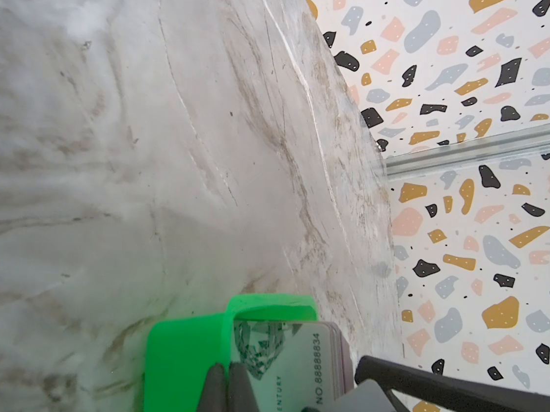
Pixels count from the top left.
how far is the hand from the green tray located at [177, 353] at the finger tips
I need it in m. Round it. 0.03 metres
